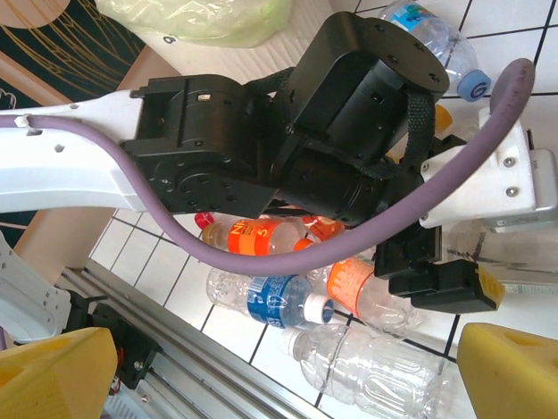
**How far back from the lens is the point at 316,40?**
roughly 0.182 m

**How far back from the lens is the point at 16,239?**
roughly 0.713 m

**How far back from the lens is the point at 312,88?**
roughly 0.176 m

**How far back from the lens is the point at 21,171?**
roughly 0.193 m

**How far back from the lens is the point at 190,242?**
roughly 0.140 m

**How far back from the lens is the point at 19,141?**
roughly 0.195 m

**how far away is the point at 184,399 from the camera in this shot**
roughly 0.457 m

